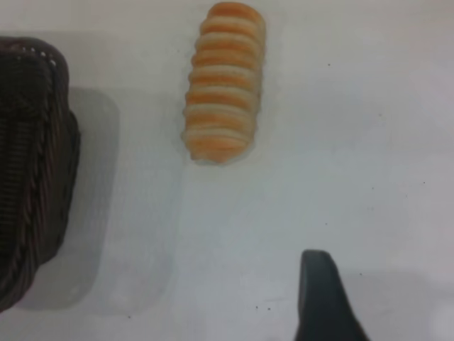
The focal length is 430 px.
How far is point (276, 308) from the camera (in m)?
0.349
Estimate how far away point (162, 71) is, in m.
0.421
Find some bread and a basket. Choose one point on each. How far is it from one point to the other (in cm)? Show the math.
Bread: pixel (223, 96), depth ≈ 36.2 cm
Basket: pixel (40, 136), depth ≈ 30.6 cm
Difference across the image ≈ 13.4 cm
Depth difference = 36.2 - 30.6 = 5.6 cm
Distance = √(difference across the image² + depth difference²) = √(13.4² + 5.6²) = 14.5 cm
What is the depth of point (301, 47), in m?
0.410
